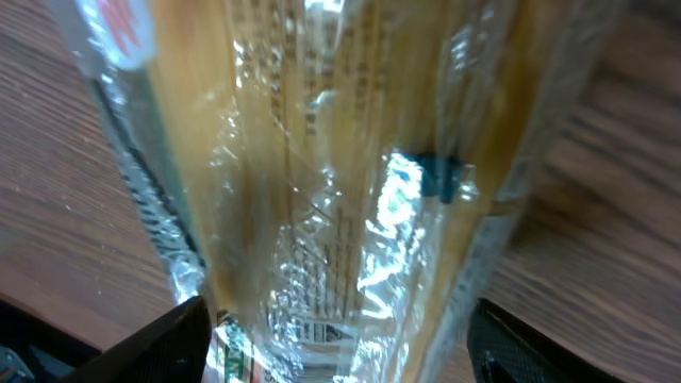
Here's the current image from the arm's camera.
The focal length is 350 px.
The estimated depth of point x=600, y=118 from the camera is 0.074 m.
Of point x=96, y=101 and point x=45, y=299, the camera is farther from point x=45, y=299.
The range from the camera to point x=625, y=296 is 0.098 m.
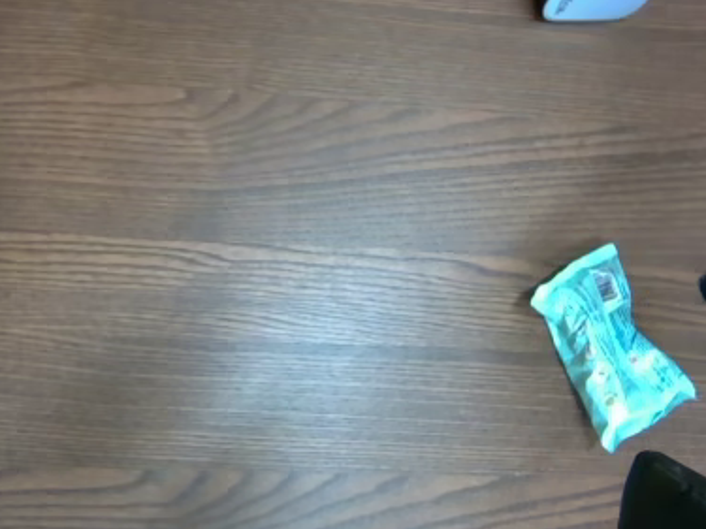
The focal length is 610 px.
The estimated depth of point x=157, y=313 from the camera is 0.425 m.
Of point x=48, y=313 and point x=590, y=76, the camera is farther from point x=590, y=76.
The range from the camera to point x=172, y=63 is 0.467 m.
